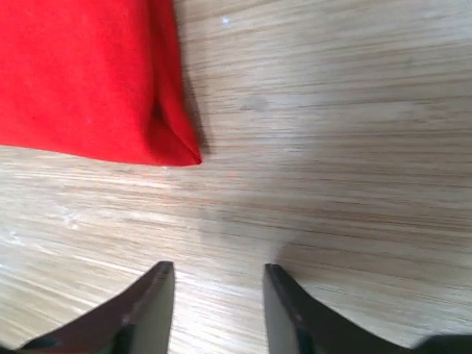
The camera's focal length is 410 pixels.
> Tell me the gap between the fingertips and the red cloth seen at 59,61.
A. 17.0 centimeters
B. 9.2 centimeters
B.
